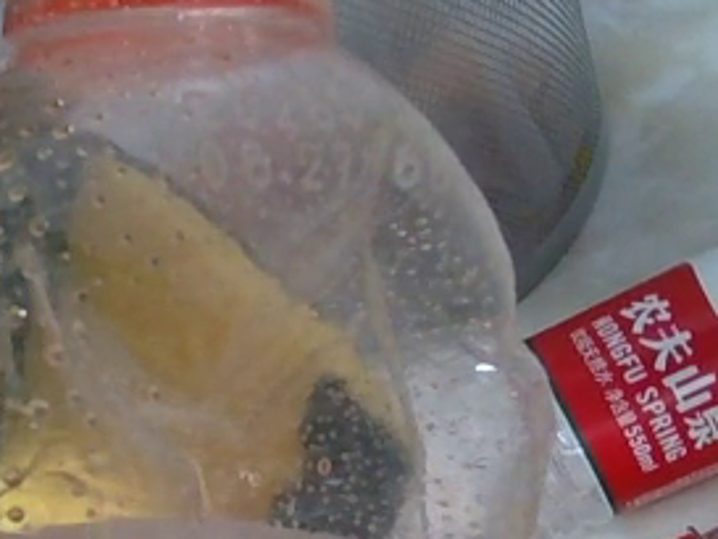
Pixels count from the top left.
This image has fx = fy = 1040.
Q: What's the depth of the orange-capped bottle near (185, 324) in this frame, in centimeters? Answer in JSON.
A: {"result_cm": 6.2}
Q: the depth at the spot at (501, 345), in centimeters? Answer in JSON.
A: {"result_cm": 7.5}
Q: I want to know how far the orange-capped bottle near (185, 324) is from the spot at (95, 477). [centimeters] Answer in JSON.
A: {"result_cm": 1.1}
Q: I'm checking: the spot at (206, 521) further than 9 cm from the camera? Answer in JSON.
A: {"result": false}
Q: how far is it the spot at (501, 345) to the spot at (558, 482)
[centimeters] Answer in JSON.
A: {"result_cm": 26.1}
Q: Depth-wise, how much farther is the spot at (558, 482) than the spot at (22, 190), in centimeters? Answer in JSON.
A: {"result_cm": 25.9}
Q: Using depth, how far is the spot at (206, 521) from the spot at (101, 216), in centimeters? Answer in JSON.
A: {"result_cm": 2.0}
